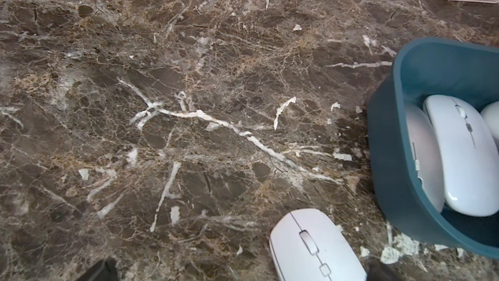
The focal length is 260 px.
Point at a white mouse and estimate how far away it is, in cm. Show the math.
Location: (472, 168)
Edge pixels: (453, 97), (481, 216)
Size in pixels = sqrt((481 - 453)**2 + (216 - 97)**2) = 122 px
Real size ~ 10.7 cm
Distance from the camera = focal length * real size / size in pixels = 260 * 10.7 / 122 = 22.8 cm
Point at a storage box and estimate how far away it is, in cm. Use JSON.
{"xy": [483, 74], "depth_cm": 24.8}
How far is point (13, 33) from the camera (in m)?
0.26
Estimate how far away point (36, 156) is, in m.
0.22
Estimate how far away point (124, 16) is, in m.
0.29
